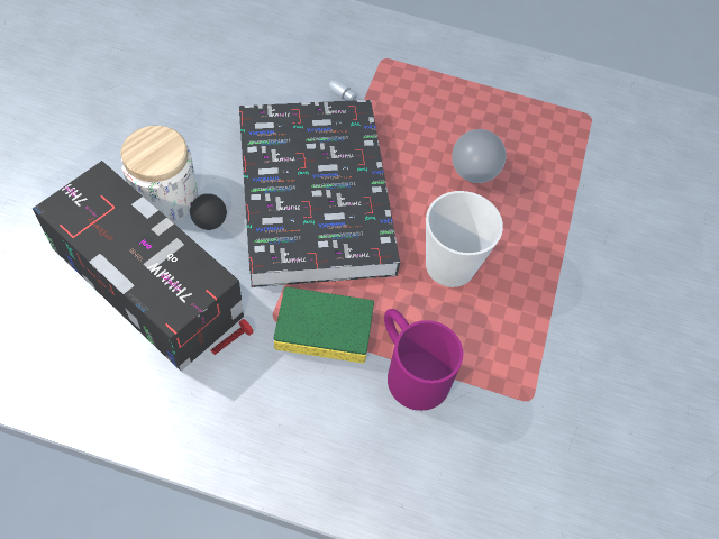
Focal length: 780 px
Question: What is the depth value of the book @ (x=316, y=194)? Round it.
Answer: about 36 in

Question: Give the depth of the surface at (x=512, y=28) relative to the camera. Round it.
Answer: about 86 in

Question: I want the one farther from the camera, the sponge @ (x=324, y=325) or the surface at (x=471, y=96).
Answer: the surface at (x=471, y=96)

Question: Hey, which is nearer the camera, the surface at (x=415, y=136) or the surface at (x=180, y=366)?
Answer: the surface at (x=180, y=366)

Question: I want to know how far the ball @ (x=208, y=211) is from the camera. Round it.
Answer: about 35 in

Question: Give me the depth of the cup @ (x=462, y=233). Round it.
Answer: about 36 in

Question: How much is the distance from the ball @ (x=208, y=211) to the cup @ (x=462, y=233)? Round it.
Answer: about 12 in

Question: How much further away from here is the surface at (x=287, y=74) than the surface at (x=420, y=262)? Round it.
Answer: about 6 in

